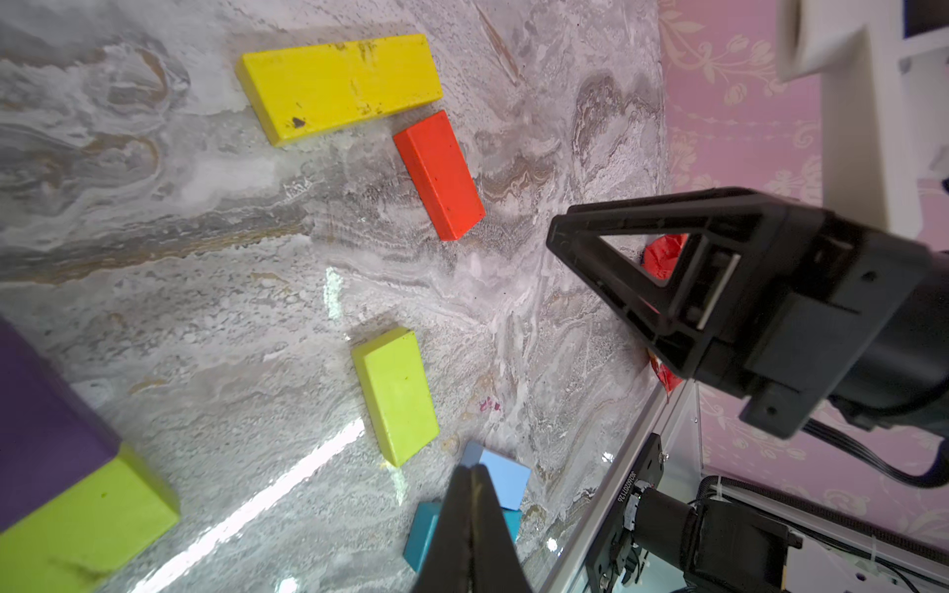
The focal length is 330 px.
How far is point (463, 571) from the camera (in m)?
0.061
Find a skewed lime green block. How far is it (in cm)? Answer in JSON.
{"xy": [390, 369], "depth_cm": 16.5}
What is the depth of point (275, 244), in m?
0.141
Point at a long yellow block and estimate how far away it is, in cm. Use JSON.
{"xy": [314, 89], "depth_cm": 13.5}
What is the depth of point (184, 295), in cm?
12.2
